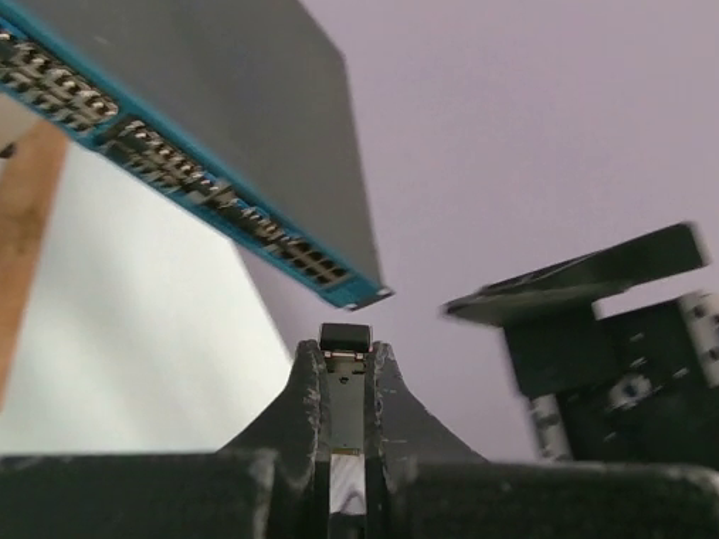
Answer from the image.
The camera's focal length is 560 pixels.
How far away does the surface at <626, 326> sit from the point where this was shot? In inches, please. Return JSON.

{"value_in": 10.6}

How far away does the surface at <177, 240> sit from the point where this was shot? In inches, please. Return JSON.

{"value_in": 28.6}

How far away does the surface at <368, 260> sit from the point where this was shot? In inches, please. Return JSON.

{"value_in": 16.8}

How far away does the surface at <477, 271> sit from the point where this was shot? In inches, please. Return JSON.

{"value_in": 30.7}

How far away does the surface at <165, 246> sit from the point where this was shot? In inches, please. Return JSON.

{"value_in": 27.6}

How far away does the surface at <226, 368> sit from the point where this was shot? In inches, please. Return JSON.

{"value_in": 28.4}

